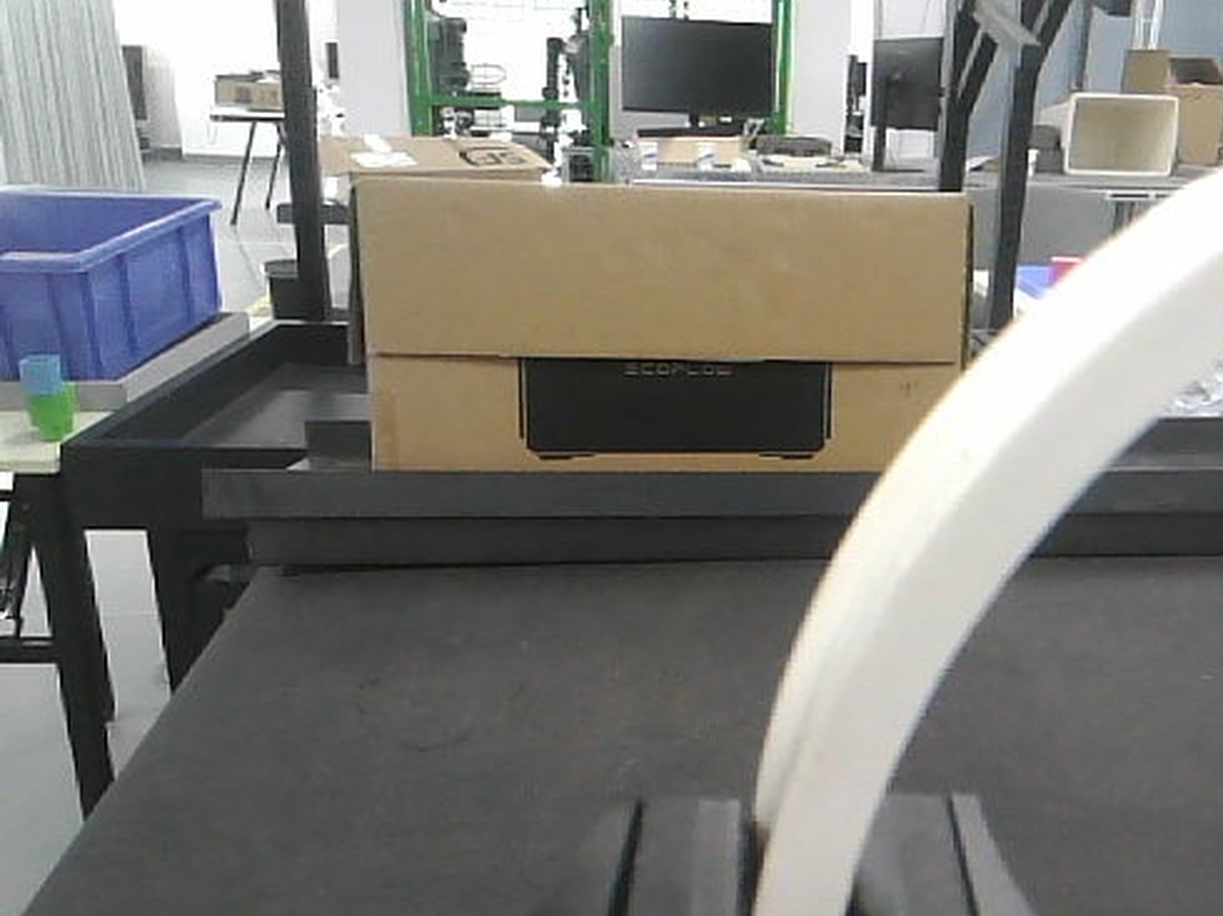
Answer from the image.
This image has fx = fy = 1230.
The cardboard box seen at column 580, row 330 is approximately 21.4 cm in width.
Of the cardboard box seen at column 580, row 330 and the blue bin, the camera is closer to the cardboard box.
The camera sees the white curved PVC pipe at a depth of 8.0 cm.
